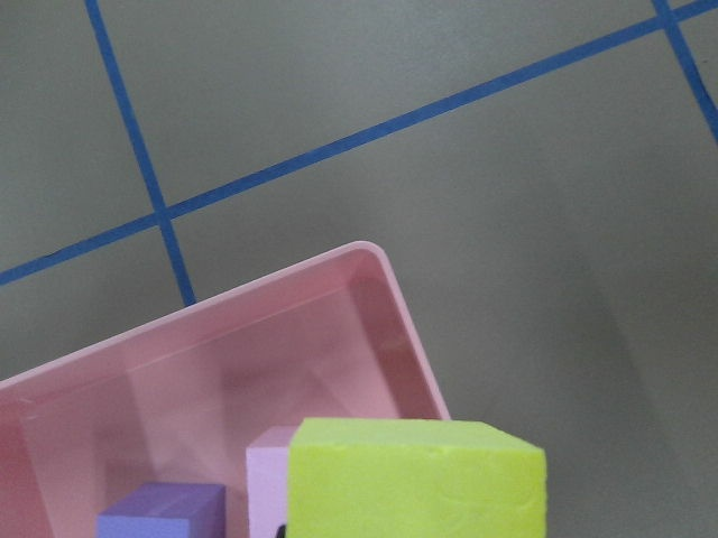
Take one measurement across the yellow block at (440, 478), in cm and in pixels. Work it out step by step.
Physical size ≈ 5.9 cm
Endpoints: (287, 478), (546, 478)
Size in the image = 546 - 287 = 259 px
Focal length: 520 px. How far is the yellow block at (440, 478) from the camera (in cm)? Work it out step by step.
Distance = focal length · physical size / size in the image = 520 · 5.9 / 259 = 11.8 cm
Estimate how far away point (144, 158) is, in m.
0.41
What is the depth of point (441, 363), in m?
0.37
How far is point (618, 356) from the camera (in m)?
0.35
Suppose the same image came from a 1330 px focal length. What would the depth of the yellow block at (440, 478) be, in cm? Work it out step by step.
Distance = focal length · physical size / size in the image = 1330 · 5.9 / 259 = 30.3 cm
